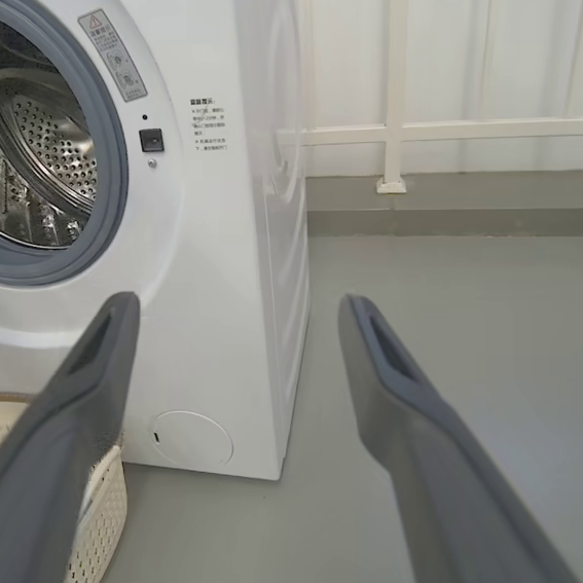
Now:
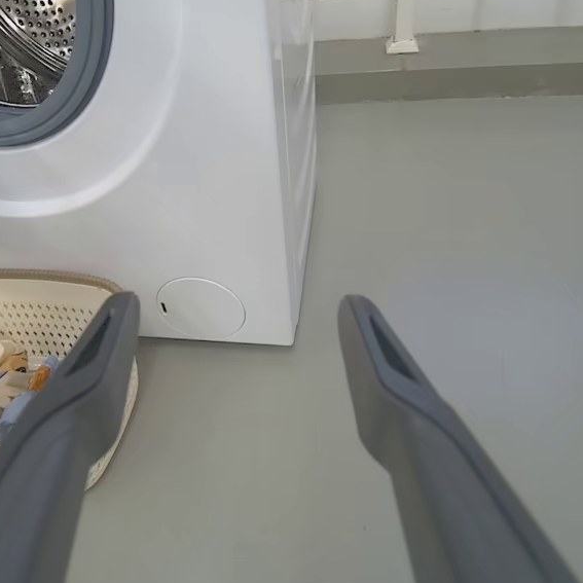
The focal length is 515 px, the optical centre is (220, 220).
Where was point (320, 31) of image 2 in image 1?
[317, 169]
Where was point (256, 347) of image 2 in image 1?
[242, 481]
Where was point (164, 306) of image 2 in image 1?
[156, 436]
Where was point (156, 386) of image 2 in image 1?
[145, 513]
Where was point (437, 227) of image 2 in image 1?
[420, 365]
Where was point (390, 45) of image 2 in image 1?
[380, 186]
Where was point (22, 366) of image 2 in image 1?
hidden
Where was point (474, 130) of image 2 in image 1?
[458, 267]
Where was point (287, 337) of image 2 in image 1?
[274, 472]
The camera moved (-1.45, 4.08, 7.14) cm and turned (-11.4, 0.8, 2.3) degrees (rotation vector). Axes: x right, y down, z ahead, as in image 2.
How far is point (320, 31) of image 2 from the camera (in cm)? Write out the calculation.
Match in image 1: (317, 169)
Lens distortion: small
Corrected for the turn = (317, 169) rotated by (11.4, -0.8, -2.3) degrees = (309, 58)
Disparity in y = 58 - 31 = 27 px
Pixels from centre = 58 - 220 = -162 px
Depth = (focal length * move down - pixels from centre * move ahead) / disparity = (515 * 4.08 - (-162) * 7.14) / 27 = (2101.2 - (-1156.68)) / 27 = 3257.88 / 27 = 120.7 cm
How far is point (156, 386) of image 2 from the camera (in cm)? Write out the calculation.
Match in image 1: (145, 513)
Lens distortion: small
Corrected for the turn = (145, 513) rotated by (11.4, -0.8, -2.3) degrees = (153, 393)
Disparity in y = 393 - 386 = 7 px, too small to triangulate
Depth by eye ~ 59.9 cm
